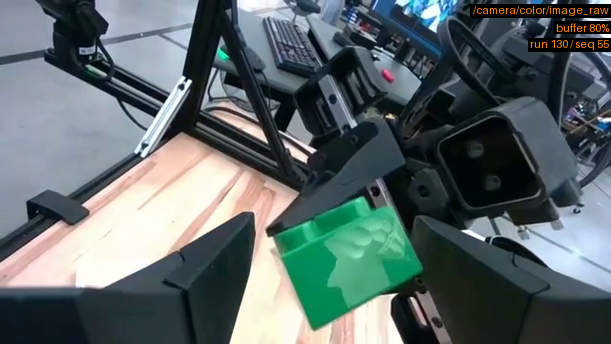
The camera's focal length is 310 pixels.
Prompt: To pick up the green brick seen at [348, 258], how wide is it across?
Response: 3.1 centimetres

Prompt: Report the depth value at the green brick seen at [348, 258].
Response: 7.6 centimetres

